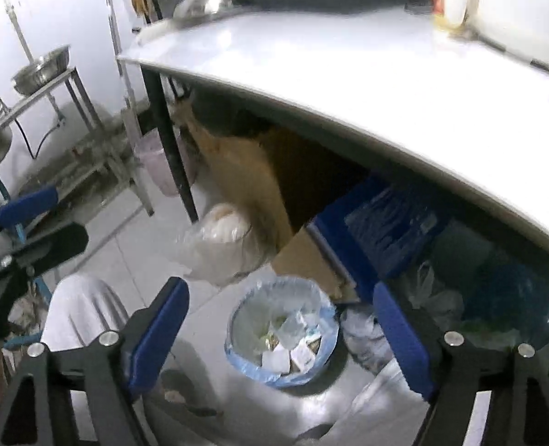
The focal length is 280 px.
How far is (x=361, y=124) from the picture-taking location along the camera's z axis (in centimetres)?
15.9

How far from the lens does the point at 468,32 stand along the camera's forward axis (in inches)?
10.47

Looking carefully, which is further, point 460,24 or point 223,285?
point 223,285

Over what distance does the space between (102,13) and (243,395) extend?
70.76 inches

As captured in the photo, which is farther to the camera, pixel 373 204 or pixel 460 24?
pixel 373 204

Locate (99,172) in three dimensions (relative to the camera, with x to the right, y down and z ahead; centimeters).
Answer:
(-107.4, -29.2, 146.0)

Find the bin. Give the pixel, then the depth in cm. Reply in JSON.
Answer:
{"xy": [281, 336], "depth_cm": 64.2}

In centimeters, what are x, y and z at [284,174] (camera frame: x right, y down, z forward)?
(2.4, -11.3, 65.8)

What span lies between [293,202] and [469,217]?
0.61 m

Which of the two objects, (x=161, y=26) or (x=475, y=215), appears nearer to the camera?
(x=475, y=215)

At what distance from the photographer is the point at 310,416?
619 mm

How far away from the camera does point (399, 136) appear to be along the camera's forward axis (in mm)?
146

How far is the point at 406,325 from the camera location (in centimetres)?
8.5

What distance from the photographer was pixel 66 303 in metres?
0.35

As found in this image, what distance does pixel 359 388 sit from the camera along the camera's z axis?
0.64 m

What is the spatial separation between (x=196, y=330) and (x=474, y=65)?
0.93 meters

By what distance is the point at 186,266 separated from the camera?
0.84 m

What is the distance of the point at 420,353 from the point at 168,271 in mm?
1047
